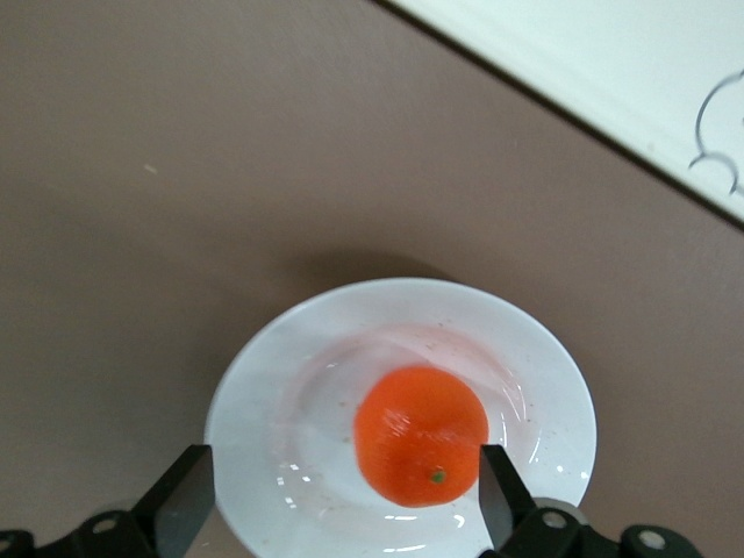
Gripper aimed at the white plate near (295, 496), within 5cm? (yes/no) No
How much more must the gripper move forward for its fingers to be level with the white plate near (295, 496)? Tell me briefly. It's 12.1cm.
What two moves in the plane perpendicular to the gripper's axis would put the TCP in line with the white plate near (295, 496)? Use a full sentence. It's 4.2cm to the left and 8.8cm down in the gripper's frame.
